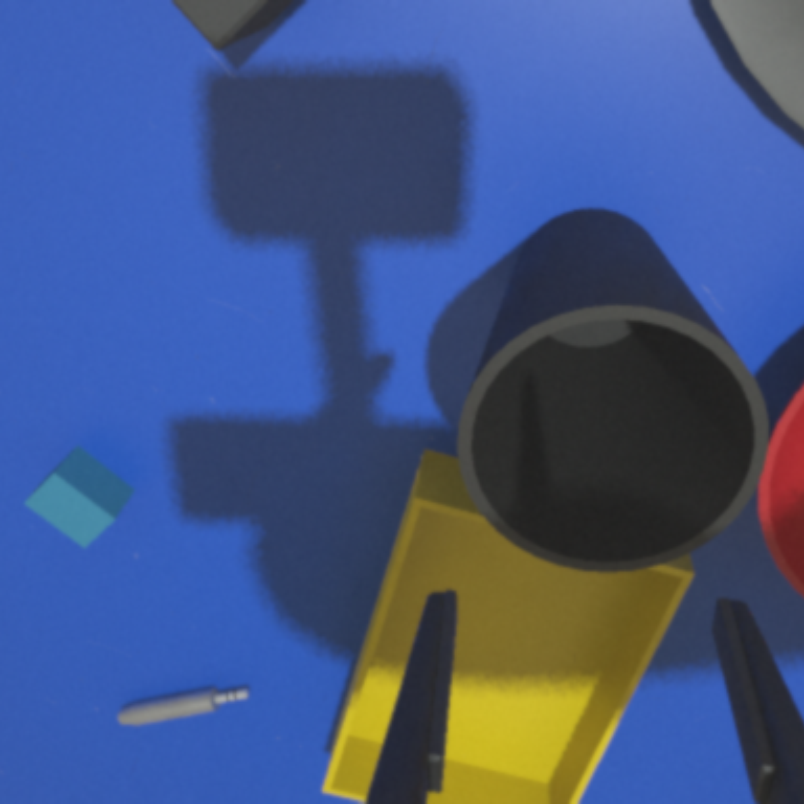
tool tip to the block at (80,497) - 25.2 centimetres
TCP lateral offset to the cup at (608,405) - 1.8 centimetres to the right
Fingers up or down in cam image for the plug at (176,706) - down
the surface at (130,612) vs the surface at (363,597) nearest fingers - the surface at (363,597)
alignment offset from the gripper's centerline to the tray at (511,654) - 0.9 centimetres to the left, 18.4 centimetres down
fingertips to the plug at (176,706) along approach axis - 17.6 centimetres
